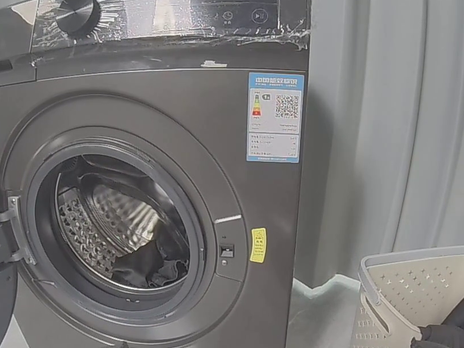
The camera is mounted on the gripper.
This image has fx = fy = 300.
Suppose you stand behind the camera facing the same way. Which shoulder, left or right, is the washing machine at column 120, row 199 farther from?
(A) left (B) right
B
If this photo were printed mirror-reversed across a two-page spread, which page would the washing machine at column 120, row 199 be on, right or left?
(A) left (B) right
B
